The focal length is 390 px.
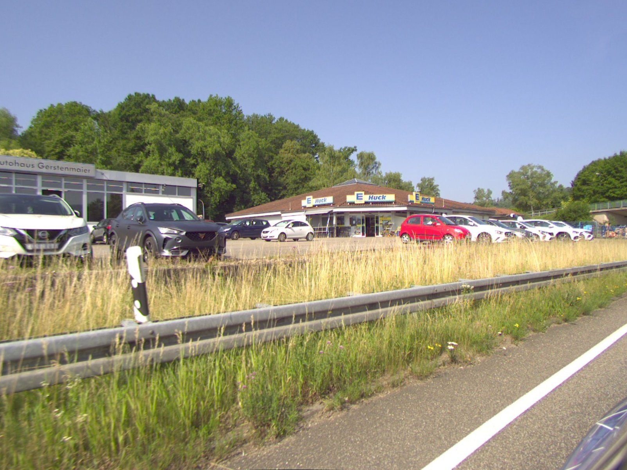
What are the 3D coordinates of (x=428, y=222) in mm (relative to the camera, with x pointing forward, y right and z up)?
(20278, 5900, 611)

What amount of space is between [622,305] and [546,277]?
1939 mm

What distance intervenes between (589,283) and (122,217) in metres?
11.6

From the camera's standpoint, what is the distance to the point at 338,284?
6.05 m

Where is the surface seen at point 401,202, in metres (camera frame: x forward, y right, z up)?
(39.11, 8.75, 3.13)

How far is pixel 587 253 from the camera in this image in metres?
11.8

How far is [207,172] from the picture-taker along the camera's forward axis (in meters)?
77.3

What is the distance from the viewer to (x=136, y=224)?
9.42m

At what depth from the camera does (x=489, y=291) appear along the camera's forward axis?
595cm

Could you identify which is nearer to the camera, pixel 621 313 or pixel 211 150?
pixel 621 313

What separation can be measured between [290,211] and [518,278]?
1505 inches

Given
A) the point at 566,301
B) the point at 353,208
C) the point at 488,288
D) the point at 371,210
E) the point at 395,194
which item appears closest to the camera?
the point at 488,288

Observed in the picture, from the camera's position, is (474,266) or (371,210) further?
(371,210)

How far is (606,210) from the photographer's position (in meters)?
61.9

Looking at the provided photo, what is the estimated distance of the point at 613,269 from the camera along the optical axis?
9.70m

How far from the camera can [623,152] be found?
241ft

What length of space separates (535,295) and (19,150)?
73.4 metres

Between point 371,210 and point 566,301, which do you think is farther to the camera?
point 371,210

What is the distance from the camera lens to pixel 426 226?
19583 millimetres

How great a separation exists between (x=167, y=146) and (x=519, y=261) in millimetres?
72213

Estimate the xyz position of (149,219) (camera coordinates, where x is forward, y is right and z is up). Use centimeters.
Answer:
(923, -397, 37)

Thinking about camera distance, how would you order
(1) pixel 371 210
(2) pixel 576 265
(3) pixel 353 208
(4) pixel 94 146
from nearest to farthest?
1. (2) pixel 576 265
2. (3) pixel 353 208
3. (1) pixel 371 210
4. (4) pixel 94 146

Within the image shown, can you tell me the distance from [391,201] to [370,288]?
1331 inches
